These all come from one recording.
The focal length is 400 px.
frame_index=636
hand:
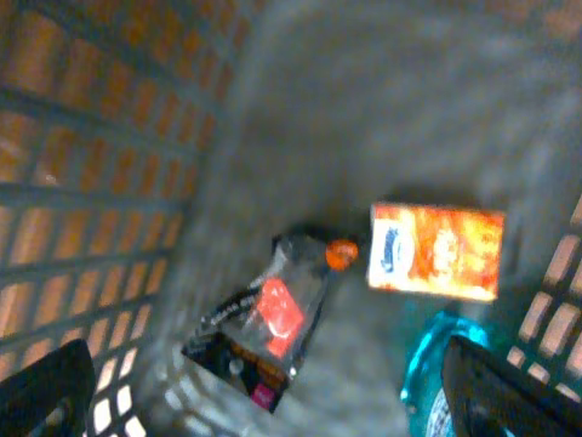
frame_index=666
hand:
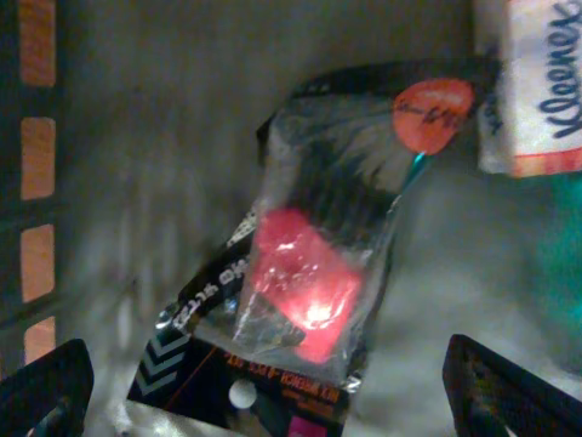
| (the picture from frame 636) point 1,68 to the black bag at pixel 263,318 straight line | 7.6 inches |
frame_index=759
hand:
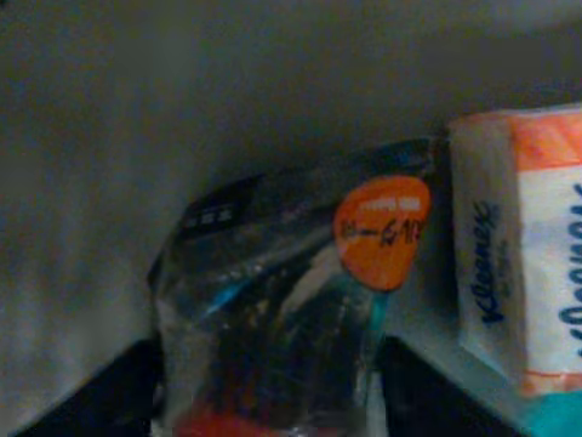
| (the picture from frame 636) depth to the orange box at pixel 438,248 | 9.4 inches |
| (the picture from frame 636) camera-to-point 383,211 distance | 9.7 inches |
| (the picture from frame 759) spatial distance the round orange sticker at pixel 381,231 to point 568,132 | 1.4 inches |
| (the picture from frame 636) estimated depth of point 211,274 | 11.5 inches |
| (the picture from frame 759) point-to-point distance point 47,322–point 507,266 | 3.9 inches |
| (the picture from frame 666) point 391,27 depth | 4.7 inches |
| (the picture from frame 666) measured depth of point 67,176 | 5.2 inches |
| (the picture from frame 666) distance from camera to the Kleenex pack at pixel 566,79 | 3.6 inches |
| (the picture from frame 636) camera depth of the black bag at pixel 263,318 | 10.2 inches |
